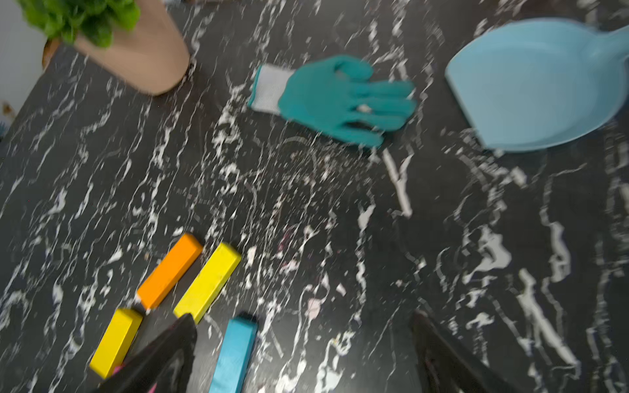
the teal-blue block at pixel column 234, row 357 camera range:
228 mm.
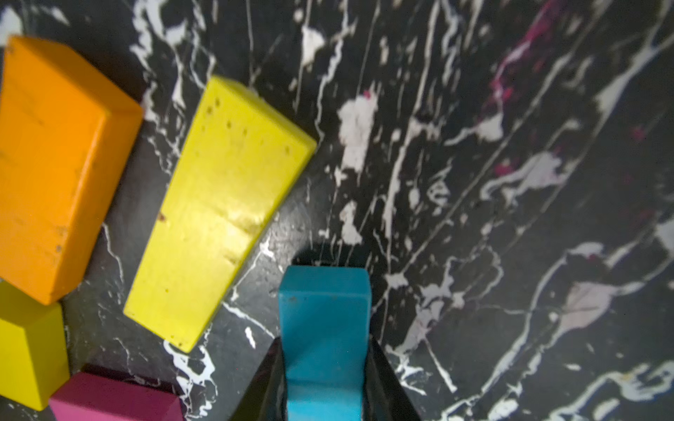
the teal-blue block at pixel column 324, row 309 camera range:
72 mm.
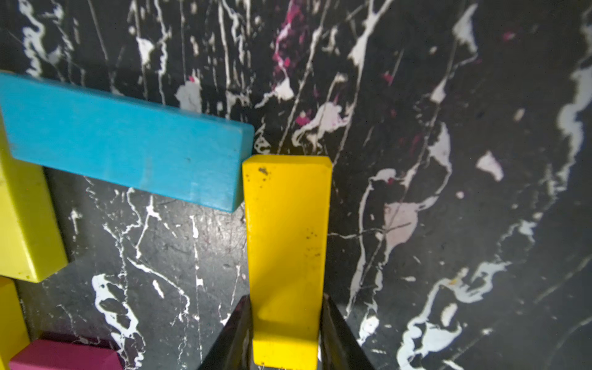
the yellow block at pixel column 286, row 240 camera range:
75 mm.
